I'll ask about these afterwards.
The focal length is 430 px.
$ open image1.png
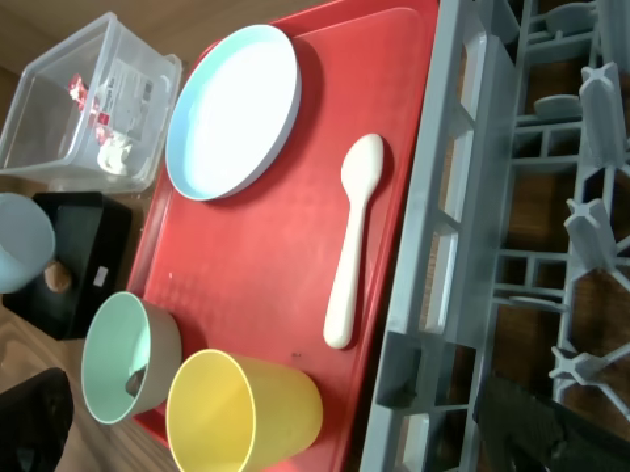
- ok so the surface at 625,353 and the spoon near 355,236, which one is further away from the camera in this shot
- The spoon near 355,236 is the more distant one.
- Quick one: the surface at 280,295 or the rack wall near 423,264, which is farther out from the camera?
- The surface at 280,295, I'd say.
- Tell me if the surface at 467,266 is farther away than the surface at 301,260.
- nope
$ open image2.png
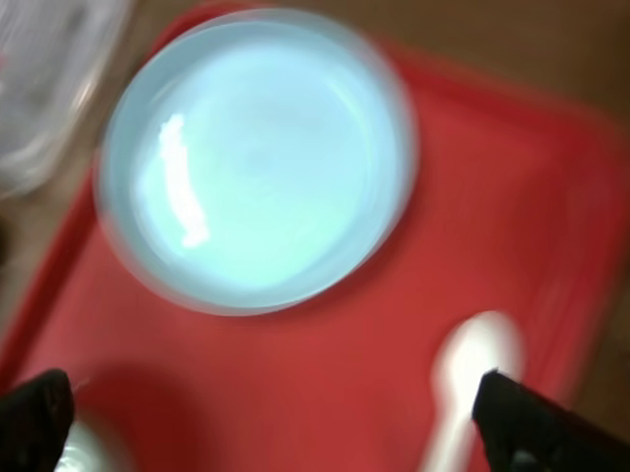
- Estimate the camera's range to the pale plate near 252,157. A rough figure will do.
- It's roughly 27 centimeters from the lens.
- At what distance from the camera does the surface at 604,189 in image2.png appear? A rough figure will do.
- Maybe 25 centimeters.
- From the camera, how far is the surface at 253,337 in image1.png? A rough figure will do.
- I'd say 35 centimeters.
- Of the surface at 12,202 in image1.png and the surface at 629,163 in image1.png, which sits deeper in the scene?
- The surface at 12,202 in image1.png, it's more distant.
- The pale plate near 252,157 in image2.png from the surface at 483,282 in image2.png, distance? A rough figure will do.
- Around 16 centimeters.
